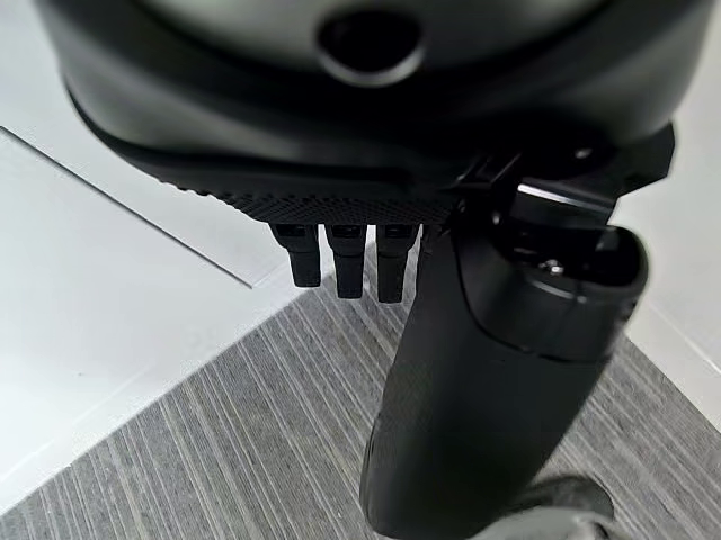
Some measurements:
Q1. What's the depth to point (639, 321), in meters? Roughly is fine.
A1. around 0.40 m

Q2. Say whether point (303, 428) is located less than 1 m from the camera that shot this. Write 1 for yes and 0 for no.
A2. 1

